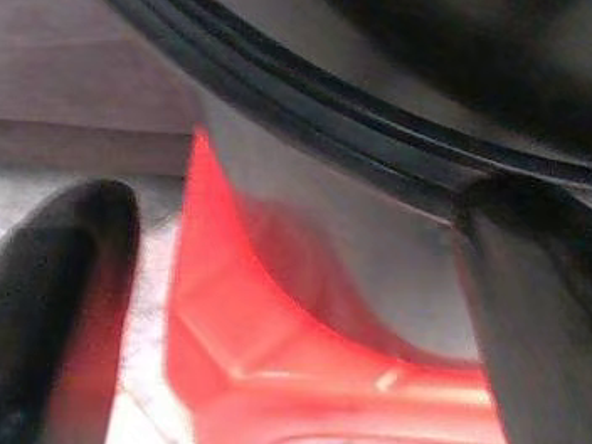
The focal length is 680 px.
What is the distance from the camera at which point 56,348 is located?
0.200 feet

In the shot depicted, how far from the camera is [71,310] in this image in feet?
0.214

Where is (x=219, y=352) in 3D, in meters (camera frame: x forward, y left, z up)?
(0.323, 0.037, -0.062)

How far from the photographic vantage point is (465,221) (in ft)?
0.326

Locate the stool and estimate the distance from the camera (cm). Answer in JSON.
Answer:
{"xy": [320, 382], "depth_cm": 31.3}

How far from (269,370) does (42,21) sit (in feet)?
1.252

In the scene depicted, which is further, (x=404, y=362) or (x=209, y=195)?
(x=209, y=195)

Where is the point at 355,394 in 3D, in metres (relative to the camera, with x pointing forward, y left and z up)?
(0.312, -0.026, -0.078)

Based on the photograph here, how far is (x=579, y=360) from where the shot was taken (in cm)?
7.0

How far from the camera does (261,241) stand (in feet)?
1.022

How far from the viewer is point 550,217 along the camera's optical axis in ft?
0.275

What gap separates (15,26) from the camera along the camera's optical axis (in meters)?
0.549

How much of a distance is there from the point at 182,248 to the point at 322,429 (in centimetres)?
11.4

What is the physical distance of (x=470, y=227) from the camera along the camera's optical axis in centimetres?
9.8

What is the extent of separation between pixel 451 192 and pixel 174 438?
661mm

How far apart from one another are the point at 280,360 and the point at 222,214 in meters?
0.085

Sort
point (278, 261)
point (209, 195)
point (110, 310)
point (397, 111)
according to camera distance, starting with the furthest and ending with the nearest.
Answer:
1. point (209, 195)
2. point (278, 261)
3. point (397, 111)
4. point (110, 310)
